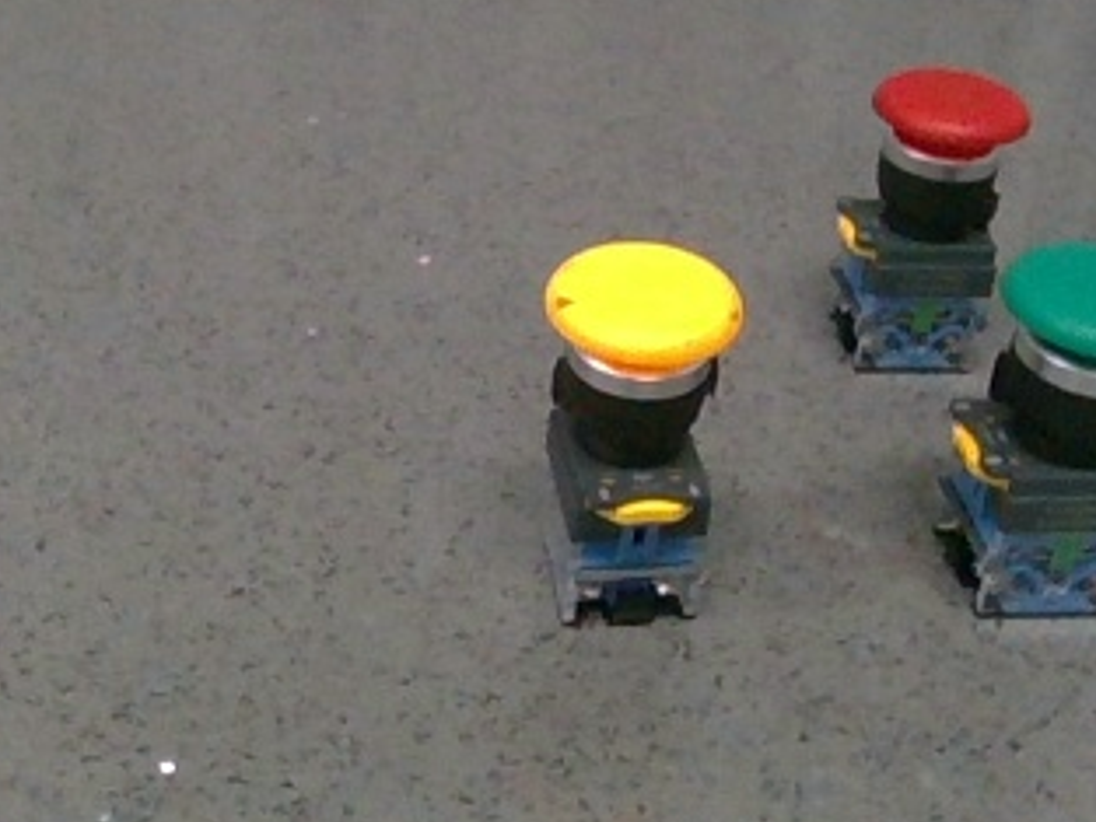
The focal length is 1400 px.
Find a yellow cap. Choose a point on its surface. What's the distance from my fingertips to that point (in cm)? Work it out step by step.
Where the fingertips would meet: at (523, 514), depth ≈ 10.2 cm
Yellow cap: at (639, 306), depth ≈ 27.1 cm
Forward = object depth - fingertip depth = 27.1 - 10.2 = 16.9 cm
Right of the fingertips ≈ 3.7 cm
Down from the fingertips ≈ -0.5 cm
Straight-line distance = sqrt(forward^2 + right^2 + down^2) = sqrt(16.9^2 + 3.7^2 + (-0.5)^2) = 17.3 cm
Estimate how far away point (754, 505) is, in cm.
33.3
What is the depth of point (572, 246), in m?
0.437
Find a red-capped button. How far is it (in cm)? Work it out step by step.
Pixel: (950, 113)
Edges: (872, 105), (1028, 124)
Size in the image = sqrt((1028 - 872)^2 + (124 - 105)^2) = 157 px
Real size ≈ 3.7 cm
Depth = focal length * real size / size in the image = 1400 * 3.7 / 157 = 33.0 cm
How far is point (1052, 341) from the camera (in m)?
0.274
